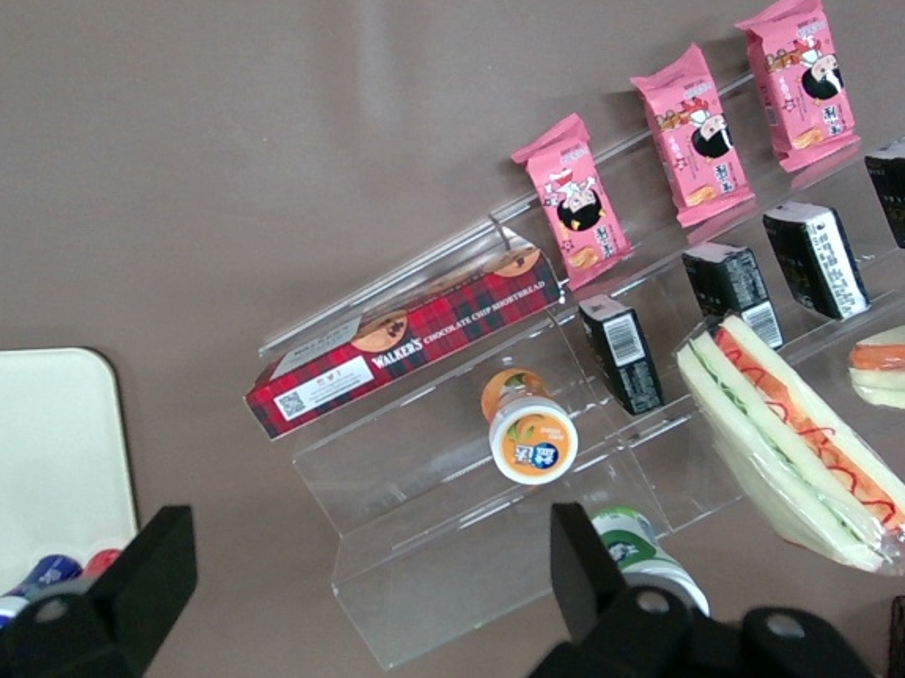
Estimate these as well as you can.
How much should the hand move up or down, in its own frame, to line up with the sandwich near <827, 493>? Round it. 0.07 m down
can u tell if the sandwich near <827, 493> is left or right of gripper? right
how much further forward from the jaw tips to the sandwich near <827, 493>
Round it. 0.16 m
